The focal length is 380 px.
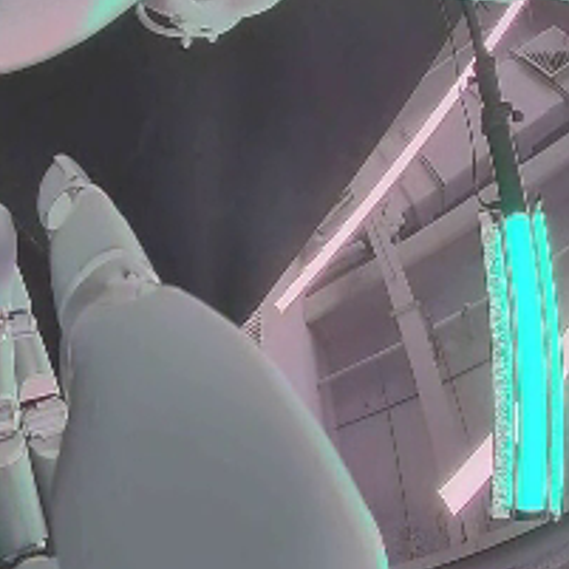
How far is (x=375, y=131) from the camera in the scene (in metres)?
1.17

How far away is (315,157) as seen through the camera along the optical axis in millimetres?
1122

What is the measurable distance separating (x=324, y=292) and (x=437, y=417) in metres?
1.47

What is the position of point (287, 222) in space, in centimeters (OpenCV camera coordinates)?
(1.2, -15.0, 119.7)

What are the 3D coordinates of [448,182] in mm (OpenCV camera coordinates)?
(1454, -688, 3321)

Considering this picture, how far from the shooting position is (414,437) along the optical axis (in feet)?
8.42

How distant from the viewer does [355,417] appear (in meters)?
2.89

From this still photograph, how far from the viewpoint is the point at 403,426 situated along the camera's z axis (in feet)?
8.70

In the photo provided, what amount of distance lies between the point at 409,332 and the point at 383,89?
59.20 inches

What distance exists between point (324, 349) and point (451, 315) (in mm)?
1067

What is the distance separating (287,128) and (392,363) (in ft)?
7.21

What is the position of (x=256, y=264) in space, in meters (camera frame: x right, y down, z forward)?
(-0.088, -0.050, 1.228)

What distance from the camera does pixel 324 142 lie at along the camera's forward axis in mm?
1108

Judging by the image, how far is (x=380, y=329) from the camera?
3109 millimetres

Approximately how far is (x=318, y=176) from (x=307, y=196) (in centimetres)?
5.9

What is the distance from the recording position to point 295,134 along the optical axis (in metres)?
1.06

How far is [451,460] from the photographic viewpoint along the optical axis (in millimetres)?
1954
